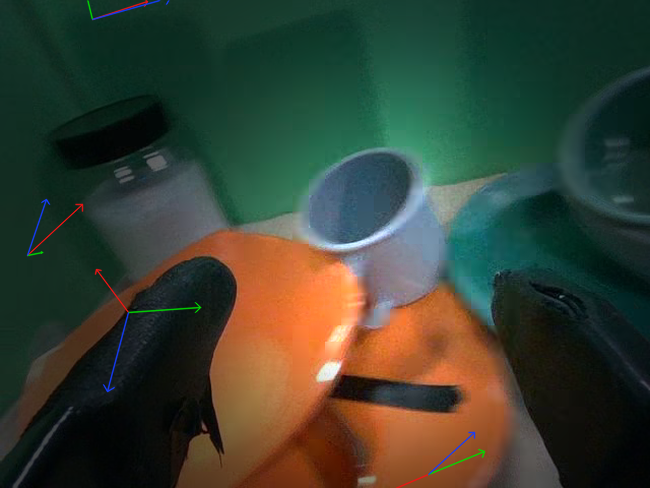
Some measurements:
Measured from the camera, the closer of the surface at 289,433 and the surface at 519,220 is the surface at 289,433.
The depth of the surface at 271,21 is 334mm.
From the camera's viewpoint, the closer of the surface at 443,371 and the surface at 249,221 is the surface at 443,371.
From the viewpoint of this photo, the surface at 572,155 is 220mm away.
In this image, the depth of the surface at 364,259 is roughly 233mm.
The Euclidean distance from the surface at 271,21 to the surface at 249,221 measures 197mm.
